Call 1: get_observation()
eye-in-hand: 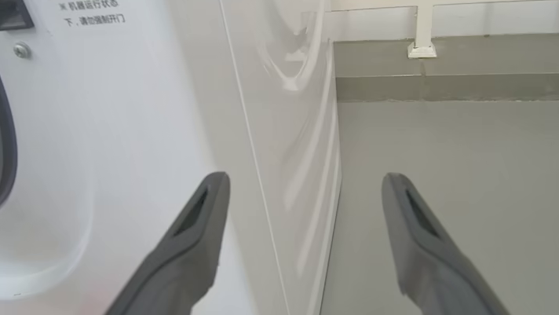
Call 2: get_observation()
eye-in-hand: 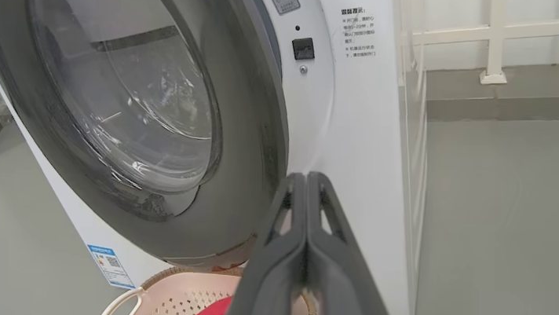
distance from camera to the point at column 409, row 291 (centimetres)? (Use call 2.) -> ~52.7 cm
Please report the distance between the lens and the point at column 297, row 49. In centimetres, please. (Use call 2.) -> ~41.2 cm
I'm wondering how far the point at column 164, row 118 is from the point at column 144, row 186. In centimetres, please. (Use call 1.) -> ~5.1 cm
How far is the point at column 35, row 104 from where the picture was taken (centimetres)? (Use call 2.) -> ~56.0 cm
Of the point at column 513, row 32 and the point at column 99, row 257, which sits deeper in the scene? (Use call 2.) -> the point at column 513, row 32
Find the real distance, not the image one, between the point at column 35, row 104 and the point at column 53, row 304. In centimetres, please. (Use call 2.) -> ~49.7 cm
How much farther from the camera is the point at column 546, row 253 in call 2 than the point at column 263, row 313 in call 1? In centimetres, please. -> 39.8 cm
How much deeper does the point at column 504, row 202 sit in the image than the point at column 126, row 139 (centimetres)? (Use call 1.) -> ~47.5 cm
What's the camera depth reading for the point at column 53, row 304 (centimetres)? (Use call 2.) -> ~83.5 cm
